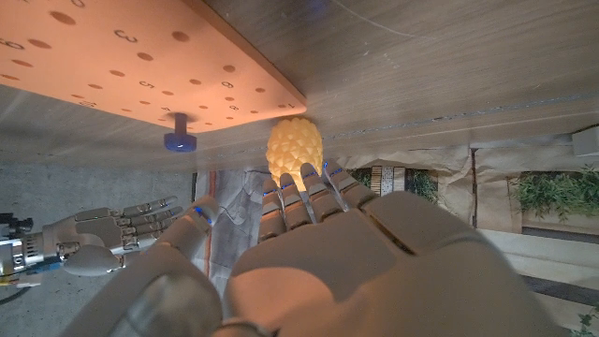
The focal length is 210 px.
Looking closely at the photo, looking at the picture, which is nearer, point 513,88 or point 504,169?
point 513,88

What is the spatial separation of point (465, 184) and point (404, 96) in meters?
0.250

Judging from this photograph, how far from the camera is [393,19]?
114 millimetres

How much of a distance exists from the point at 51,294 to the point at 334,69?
1.250 meters

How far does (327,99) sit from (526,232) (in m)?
0.379

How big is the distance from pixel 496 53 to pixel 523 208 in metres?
0.313

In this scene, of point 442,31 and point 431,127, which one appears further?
point 431,127

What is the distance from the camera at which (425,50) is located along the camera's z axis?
0.448ft

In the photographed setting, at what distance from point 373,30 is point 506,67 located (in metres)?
0.114

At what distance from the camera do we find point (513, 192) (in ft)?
1.085

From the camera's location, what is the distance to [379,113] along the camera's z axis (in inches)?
9.13

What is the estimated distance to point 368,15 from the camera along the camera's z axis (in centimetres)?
11.1

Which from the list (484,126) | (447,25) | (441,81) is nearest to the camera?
(447,25)

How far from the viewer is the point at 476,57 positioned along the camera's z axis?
14.3 centimetres

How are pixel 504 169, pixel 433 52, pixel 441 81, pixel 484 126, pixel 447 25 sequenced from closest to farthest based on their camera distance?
pixel 447 25
pixel 433 52
pixel 441 81
pixel 484 126
pixel 504 169

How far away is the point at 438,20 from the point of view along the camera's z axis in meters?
0.114

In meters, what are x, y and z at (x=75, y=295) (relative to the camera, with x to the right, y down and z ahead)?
(-0.885, 0.452, 0.846)

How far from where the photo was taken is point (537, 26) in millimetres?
118

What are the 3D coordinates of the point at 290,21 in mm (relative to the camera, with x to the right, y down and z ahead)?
(-2, -77, 116)

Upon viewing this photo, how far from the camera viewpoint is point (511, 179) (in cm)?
33.3

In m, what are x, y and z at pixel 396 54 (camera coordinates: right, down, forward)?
(0.068, -0.073, 0.140)

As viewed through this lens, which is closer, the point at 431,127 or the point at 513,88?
the point at 513,88

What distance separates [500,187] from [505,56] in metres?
0.287
